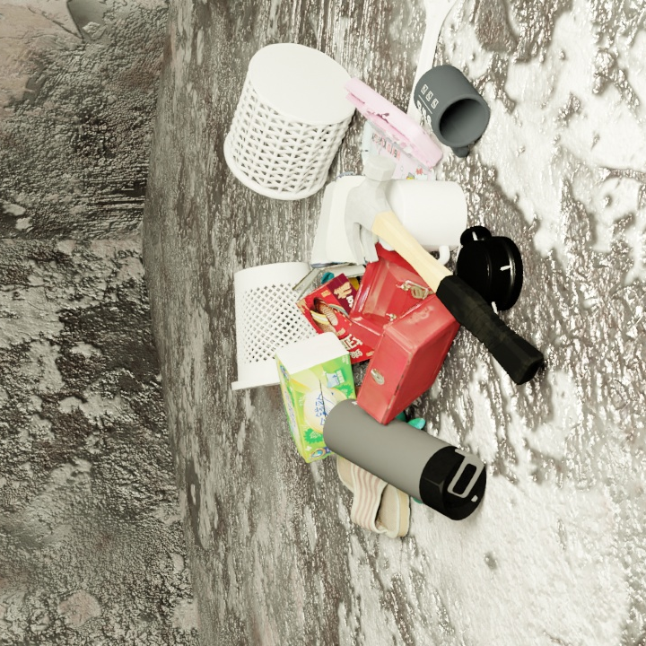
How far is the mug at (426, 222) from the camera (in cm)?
106.6
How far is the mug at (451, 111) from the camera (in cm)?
102.0
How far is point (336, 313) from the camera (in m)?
1.296
